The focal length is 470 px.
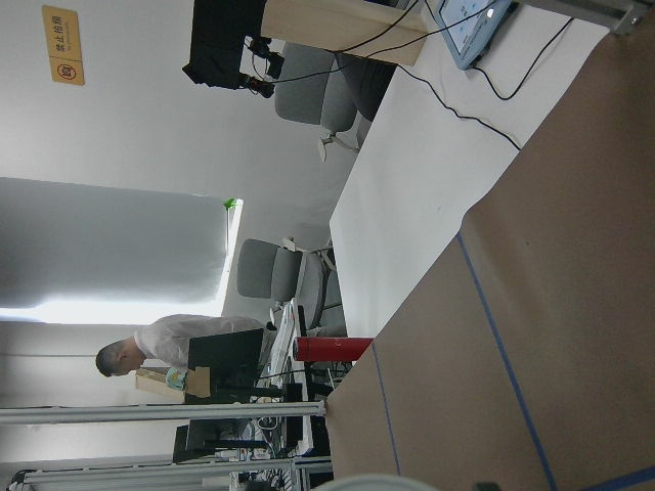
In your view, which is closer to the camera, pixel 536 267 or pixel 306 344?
pixel 536 267

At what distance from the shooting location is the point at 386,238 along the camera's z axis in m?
1.295

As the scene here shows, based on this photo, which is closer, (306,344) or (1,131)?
(306,344)

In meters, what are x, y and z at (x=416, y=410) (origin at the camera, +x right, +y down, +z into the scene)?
(0.160, 0.306, 0.866)

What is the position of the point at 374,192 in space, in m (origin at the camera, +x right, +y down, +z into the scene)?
(0.134, -0.151, 1.396)

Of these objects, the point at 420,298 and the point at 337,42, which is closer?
the point at 420,298

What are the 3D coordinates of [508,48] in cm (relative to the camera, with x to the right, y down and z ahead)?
(32.3, -35.2, 85.1)

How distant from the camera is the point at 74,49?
7.690 feet

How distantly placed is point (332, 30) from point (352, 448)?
99.7 centimetres

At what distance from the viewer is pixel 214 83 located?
3.884 feet

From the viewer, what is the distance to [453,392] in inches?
29.78

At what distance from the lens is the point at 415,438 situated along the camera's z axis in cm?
86.4

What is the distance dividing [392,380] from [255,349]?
127.4 centimetres

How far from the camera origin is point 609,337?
1.618ft

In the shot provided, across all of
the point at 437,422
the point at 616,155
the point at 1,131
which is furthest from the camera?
the point at 1,131

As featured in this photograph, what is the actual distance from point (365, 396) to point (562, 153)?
0.720 meters

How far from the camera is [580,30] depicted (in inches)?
27.16

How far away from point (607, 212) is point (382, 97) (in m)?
1.003

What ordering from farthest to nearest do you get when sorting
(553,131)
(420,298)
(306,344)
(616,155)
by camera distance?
(306,344) → (420,298) → (553,131) → (616,155)

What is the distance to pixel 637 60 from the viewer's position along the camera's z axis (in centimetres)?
48.1

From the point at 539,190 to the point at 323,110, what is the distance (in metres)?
1.885

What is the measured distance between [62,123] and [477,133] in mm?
2533

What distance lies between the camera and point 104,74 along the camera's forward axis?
2469 mm
